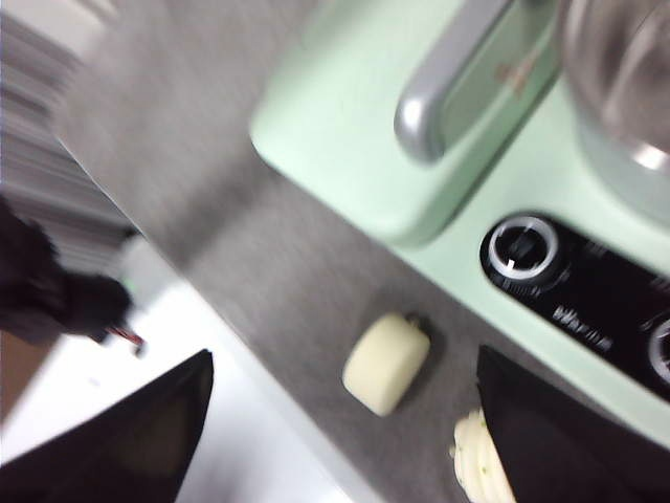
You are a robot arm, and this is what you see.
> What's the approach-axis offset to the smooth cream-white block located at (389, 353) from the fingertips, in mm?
Roughly 153 millimeters
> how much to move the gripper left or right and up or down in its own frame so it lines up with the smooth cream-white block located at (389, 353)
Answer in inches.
Right by 1.1 inches, down by 3.9 inches
